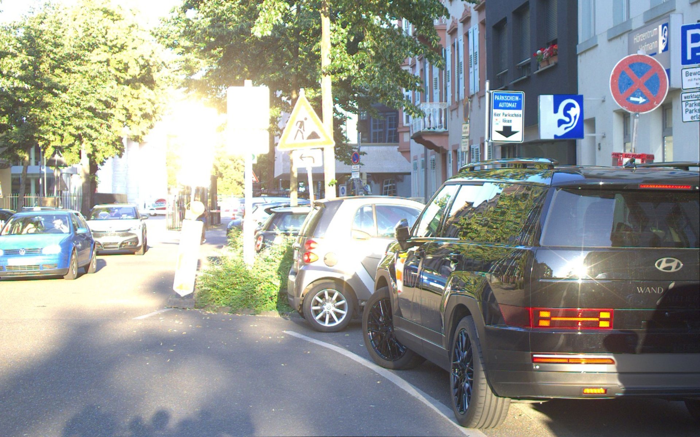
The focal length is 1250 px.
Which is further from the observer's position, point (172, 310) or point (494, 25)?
point (494, 25)

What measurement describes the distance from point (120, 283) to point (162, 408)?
14.7m

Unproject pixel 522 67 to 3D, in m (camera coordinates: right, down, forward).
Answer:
(4.18, -3.50, 29.89)

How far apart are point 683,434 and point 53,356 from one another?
249 inches

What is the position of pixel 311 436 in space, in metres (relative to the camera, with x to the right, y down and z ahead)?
(-0.23, 1.40, 7.90)

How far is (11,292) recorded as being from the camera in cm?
2077

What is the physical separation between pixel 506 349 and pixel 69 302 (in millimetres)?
12489

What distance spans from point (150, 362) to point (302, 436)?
144 inches

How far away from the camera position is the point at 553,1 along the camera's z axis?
2717 cm

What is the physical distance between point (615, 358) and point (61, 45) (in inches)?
1482

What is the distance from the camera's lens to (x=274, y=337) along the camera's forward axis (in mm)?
13614

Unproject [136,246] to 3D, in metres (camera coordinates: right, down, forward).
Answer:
(-6.40, 0.97, 37.80)

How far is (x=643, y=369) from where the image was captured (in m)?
7.20

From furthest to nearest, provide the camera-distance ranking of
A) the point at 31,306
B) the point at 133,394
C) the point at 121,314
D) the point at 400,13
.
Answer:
the point at 400,13 → the point at 31,306 → the point at 121,314 → the point at 133,394

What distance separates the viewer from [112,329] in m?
14.5

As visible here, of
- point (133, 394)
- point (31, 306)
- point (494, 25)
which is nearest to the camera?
point (133, 394)

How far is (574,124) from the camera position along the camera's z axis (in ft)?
74.2

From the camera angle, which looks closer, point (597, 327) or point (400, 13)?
point (597, 327)

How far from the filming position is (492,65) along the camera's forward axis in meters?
35.0

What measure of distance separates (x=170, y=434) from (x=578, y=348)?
8.85ft

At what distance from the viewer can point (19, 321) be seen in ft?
51.1

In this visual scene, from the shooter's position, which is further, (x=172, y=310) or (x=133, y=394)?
(x=172, y=310)

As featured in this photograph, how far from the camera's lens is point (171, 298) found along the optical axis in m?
19.7
